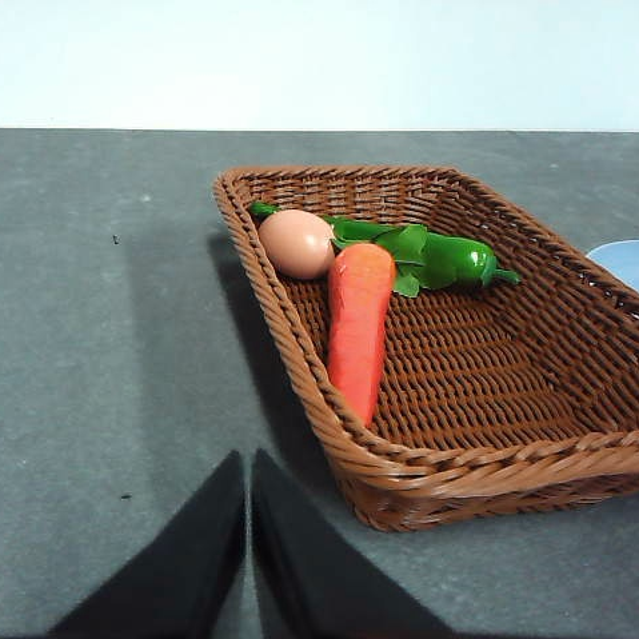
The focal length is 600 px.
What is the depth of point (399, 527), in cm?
24.8
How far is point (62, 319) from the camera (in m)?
0.372
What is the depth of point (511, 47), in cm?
74.0
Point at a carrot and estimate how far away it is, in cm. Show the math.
Pixel: (362, 276)
Opposite edges: (331, 329), (384, 336)
Size in pixels = sqrt((384 - 331)^2 + (336 - 329)^2) = 53 px
Actual size ≈ 2.8 cm
Depth = focal length * actual size / size in pixels = 600 * 2.8 / 53 = 31.7 cm
